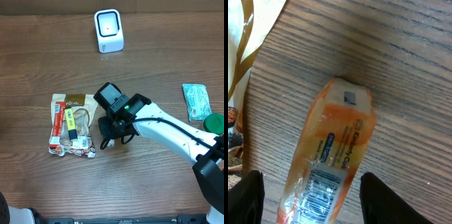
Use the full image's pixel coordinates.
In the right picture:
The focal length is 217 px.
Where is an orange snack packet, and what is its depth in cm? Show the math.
Pixel: (333, 151)
Edges: (297, 146), (357, 169)
Apparent size = √((357 - 297)² + (169 - 146)²) = 64 px
Real size ≈ 2.7 cm
Distance from the camera = focal length × real size / apparent size = 217 × 2.7 / 64 = 9.2 cm
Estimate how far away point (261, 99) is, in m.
0.146
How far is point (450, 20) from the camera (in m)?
0.110
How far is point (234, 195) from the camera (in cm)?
6.9
